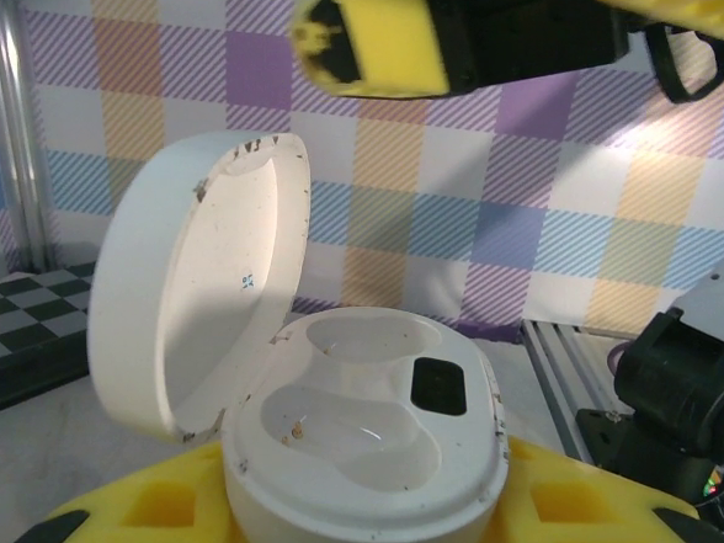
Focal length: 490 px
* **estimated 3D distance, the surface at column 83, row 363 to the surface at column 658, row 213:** 27.5 inches
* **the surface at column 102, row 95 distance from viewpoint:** 25.8 inches
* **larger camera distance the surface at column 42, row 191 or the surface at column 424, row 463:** the surface at column 42, row 191
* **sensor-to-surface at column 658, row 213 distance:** 24.7 inches
